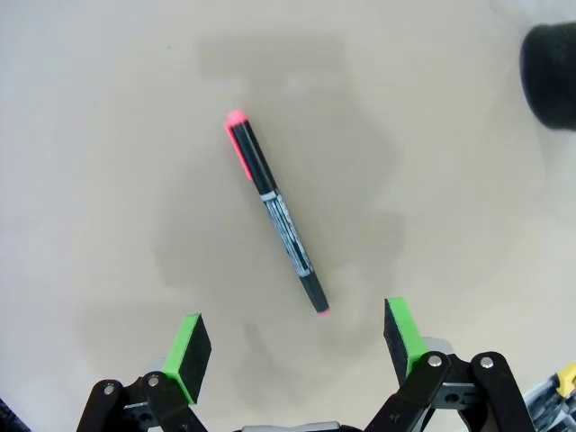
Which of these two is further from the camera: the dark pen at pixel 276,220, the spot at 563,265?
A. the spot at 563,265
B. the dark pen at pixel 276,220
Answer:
A.
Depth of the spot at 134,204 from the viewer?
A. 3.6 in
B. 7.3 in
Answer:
B.
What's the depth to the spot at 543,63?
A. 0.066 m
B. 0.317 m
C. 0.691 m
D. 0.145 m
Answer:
D.
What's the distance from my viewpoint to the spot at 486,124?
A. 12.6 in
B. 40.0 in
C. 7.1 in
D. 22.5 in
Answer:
C.
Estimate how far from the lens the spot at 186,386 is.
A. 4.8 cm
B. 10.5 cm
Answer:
B.
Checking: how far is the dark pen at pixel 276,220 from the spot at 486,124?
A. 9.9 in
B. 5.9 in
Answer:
B.
